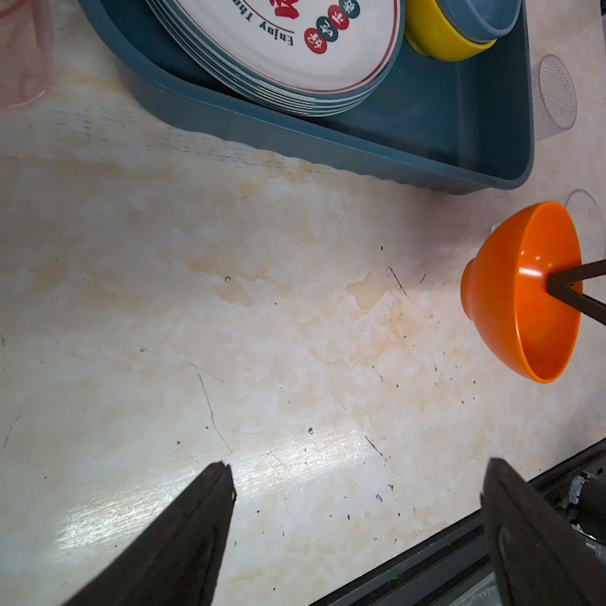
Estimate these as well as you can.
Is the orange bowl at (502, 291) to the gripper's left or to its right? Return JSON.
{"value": "right"}

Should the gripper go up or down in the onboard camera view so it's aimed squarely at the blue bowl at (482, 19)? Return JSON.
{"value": "up"}

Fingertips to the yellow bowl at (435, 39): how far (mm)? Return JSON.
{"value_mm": 340}

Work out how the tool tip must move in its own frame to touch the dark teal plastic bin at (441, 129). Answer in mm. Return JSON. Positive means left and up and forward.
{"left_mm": -98, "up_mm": 67, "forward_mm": 331}

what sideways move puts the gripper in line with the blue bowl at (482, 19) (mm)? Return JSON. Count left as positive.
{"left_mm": -109}

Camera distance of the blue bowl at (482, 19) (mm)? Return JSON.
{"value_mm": 276}

